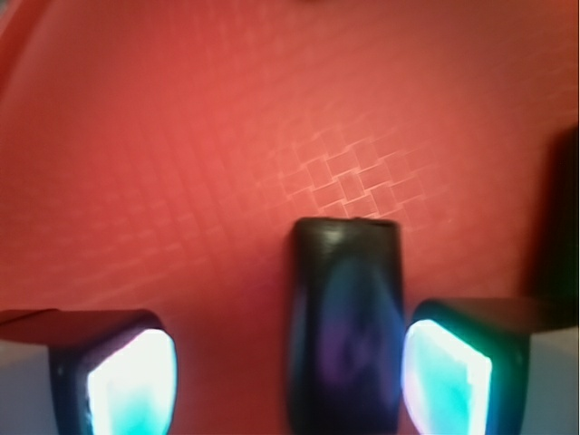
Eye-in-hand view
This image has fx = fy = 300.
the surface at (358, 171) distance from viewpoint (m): 0.11
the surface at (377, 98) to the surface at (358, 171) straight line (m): 0.03
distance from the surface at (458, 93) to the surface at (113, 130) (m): 0.14
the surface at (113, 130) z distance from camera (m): 0.12
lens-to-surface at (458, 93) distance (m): 0.11
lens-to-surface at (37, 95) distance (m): 0.12
